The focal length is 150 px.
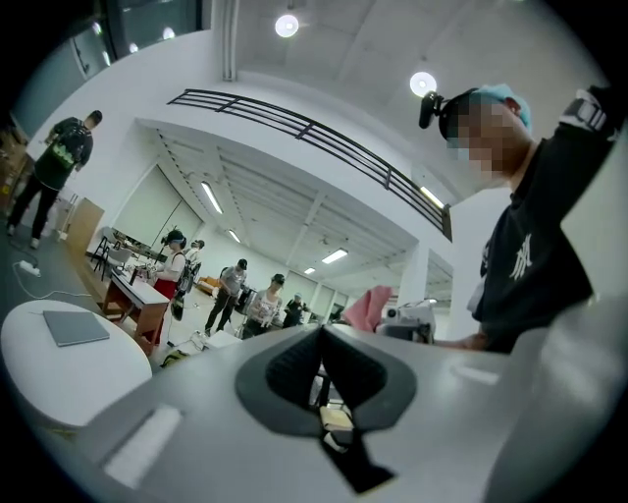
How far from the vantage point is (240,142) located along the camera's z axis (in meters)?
1.398

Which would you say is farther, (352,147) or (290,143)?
(352,147)

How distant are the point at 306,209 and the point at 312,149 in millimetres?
1083

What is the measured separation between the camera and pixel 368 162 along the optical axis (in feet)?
7.272

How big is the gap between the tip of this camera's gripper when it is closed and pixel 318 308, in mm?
5208

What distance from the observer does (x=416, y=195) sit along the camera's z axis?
2.357m

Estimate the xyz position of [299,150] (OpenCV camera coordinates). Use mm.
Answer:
(-238, -1258, 1620)

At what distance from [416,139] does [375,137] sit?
0.970 meters

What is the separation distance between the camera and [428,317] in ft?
0.642

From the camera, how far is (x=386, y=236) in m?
2.465

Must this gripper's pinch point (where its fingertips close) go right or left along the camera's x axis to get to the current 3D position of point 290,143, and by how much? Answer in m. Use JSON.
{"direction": "left", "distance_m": 0.363}

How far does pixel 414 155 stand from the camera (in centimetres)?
288.1

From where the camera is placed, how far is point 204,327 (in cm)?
251.2

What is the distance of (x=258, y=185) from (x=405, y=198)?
8.553ft

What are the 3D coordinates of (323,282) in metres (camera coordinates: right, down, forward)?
(0.155, 1.083, 5.214)

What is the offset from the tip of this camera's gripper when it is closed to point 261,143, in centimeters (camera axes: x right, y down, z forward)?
(-69.9, -135.6, 137.3)

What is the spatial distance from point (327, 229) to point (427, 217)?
1953 millimetres

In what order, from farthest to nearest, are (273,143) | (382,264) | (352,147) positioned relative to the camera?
(382,264) > (352,147) > (273,143)

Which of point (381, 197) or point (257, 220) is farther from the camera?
point (257, 220)

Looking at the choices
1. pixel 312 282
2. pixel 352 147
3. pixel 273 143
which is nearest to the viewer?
pixel 273 143

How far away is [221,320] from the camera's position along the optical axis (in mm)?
2702

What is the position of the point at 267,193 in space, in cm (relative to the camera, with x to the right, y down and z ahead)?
(-95.4, -109.5, 255.0)

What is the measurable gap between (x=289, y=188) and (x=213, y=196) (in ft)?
6.337

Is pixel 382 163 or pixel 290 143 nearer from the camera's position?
pixel 290 143

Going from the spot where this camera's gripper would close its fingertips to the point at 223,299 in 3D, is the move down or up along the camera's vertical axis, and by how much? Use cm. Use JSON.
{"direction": "down", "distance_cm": 94.1}

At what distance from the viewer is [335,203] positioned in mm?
2203

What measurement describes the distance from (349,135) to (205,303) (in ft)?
19.974
